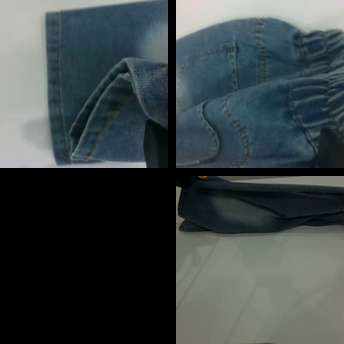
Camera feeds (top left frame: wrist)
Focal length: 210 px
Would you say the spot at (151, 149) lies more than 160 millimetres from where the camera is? no
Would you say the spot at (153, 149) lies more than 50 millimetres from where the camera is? yes
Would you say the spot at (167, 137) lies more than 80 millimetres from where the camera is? yes
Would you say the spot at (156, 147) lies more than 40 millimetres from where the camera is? yes
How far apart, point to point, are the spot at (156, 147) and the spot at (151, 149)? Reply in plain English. The distance of the spot at (156, 147) from the spot at (151, 149) is about 14 millimetres.
